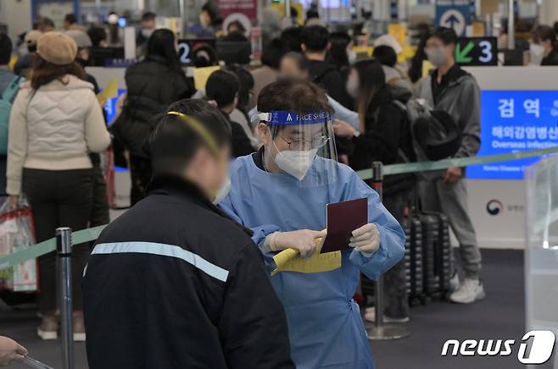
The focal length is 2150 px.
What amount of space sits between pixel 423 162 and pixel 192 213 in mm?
9006

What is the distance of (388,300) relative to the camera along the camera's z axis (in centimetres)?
1304

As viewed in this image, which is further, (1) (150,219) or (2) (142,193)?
(2) (142,193)

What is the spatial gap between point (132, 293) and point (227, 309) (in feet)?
0.75

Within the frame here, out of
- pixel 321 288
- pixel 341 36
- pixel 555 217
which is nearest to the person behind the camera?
pixel 321 288

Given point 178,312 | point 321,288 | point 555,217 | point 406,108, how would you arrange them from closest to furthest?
point 178,312 < point 321,288 < point 555,217 < point 406,108

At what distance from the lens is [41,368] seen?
5.87m

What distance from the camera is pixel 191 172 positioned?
423 cm

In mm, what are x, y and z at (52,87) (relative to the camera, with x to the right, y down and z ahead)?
(-1241, -531, 11758)

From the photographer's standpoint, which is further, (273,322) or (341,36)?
(341,36)

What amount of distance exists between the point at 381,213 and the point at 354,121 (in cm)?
647

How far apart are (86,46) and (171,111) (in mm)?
17930

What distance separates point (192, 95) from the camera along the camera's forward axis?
14492 mm

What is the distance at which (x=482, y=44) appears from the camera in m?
17.9

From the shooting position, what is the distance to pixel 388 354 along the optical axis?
11.7 metres

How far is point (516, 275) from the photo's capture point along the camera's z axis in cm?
1598

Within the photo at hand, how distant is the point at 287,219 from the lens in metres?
5.92

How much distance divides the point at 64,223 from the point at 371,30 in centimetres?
2910

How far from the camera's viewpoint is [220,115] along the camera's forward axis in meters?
4.56

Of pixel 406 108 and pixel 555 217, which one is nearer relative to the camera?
pixel 555 217

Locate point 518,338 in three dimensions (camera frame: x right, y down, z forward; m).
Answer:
(1.38, 0.89, 12.36)

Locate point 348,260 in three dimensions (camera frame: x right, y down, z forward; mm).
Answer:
(190, 209, 5914)

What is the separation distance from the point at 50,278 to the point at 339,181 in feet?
22.0
